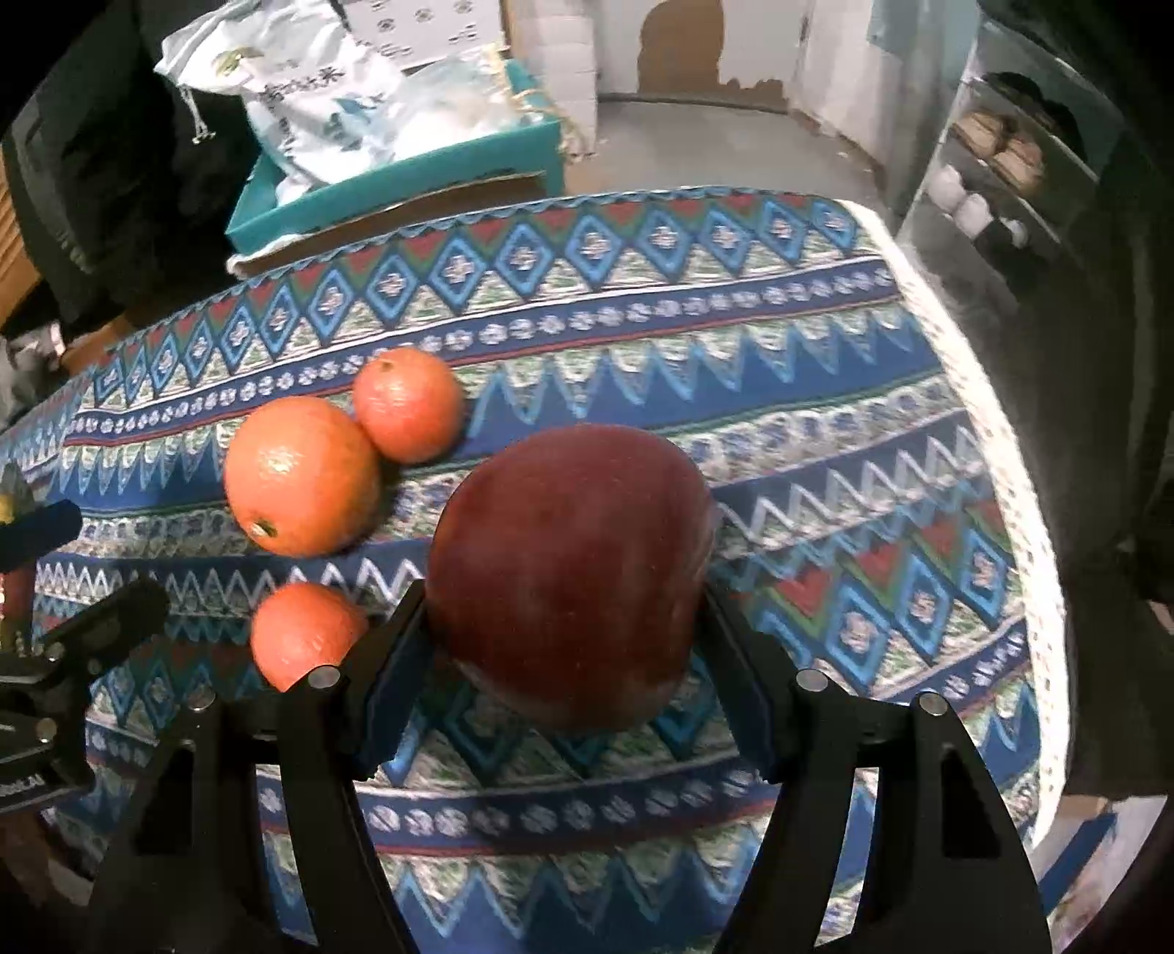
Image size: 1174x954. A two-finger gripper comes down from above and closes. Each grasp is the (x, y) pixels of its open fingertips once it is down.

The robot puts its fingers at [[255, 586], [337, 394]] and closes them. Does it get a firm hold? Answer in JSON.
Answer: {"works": true}

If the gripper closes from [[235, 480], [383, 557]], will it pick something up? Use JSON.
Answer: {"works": true}

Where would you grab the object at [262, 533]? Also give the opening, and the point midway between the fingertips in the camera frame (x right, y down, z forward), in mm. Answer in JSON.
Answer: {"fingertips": [[346, 388], [362, 554]], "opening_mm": 74, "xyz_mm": [-82, -5, 158]}

